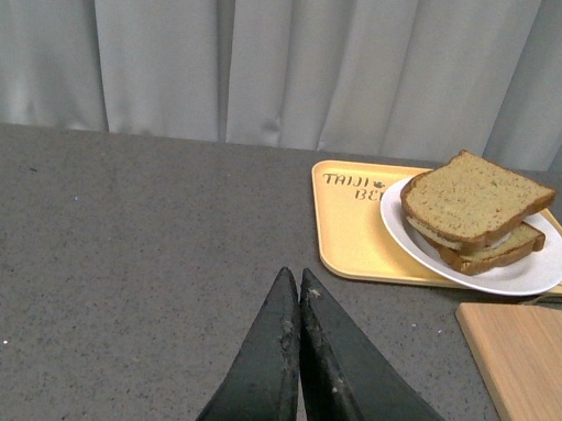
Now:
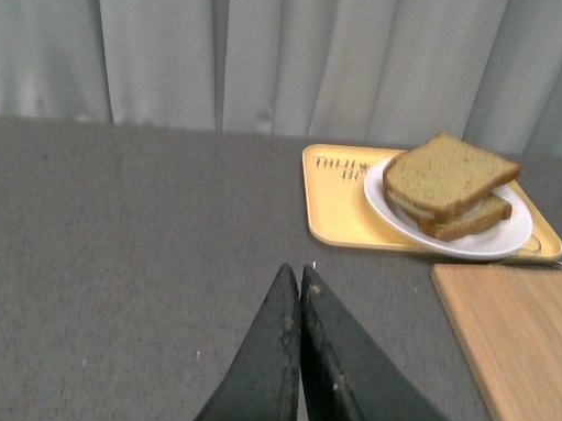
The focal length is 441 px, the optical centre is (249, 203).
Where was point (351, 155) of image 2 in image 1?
[364, 173]
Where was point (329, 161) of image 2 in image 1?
[340, 178]
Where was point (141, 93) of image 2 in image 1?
[139, 102]
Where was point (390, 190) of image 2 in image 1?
[411, 216]
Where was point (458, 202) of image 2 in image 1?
[487, 233]
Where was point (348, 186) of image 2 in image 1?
[361, 208]
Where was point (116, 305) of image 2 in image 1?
[102, 347]
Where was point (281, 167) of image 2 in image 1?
[288, 185]
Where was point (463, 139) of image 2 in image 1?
[486, 157]
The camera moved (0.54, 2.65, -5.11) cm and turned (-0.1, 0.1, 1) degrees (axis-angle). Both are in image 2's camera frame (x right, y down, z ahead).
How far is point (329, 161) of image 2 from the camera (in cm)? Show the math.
Same point in image 1: (340, 178)
Lens distortion: small
Corrected for the turn = (340, 178) rotated by (0.1, -0.1, -1) degrees = (339, 176)
Shift in y = 176 - 161 = 15 px
Pixels from centre = 176 - 203 = -27 px
Depth = (focal length · move down - pixels from centre · move ahead) / shift = (441 · 2.65 - (-27) · (-5.11)) / 15 = (1168.65 - 137.97) / 15 = 1030.68 / 15 = 68.7 cm
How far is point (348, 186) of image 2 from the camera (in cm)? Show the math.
Same point in image 1: (361, 208)
Lens distortion: small
Corrected for the turn = (361, 208) rotated by (0.1, -0.1, -1) degrees = (360, 205)
Shift in y = 205 - 186 = 19 px
Pixels from centre = 205 - 203 = 2 px
Depth = (focal length · move down - pixels from centre · move ahead) / shift = (441 · 2.65 - 2 · (-5.11)) / 19 = (1168.65 - (-10.22)) / 19 = 1178.87 / 19 = 62.0 cm
